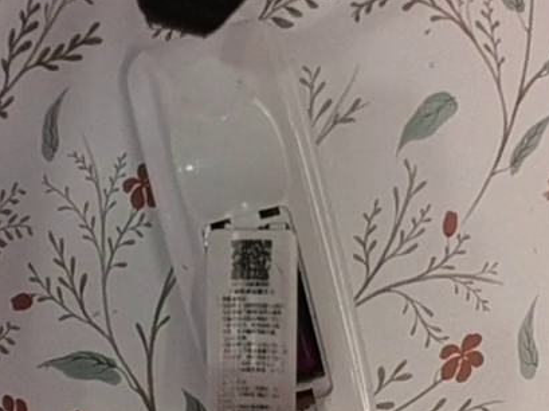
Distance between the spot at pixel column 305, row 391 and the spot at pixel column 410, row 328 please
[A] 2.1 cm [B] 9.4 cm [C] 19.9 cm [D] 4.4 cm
[D] 4.4 cm

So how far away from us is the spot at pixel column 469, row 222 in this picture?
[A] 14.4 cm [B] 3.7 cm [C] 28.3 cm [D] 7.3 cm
[A] 14.4 cm

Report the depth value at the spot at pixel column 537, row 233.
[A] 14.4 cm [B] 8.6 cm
[A] 14.4 cm

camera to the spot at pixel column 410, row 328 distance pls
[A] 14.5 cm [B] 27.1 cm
[A] 14.5 cm

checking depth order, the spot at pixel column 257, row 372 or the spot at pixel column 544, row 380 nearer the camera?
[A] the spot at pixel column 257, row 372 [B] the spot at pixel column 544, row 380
[A] the spot at pixel column 257, row 372

